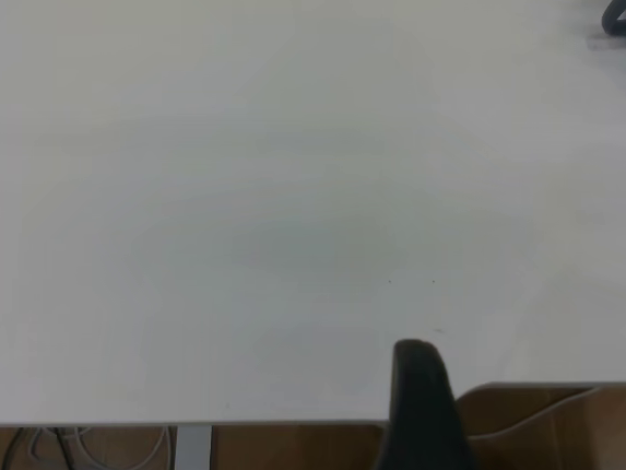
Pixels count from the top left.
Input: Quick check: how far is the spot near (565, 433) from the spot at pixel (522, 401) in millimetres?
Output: Roughly 93 mm
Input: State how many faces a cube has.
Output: A cube has six faces.
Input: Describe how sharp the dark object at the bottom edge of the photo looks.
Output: It looks blurry and out of focus.
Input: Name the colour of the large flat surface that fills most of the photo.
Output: The surface is white or pale grey.
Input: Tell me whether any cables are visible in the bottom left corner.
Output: Yes, there are cables.
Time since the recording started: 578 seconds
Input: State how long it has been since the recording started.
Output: 578 seconds
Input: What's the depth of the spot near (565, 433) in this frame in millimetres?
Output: Roughly 1275 mm
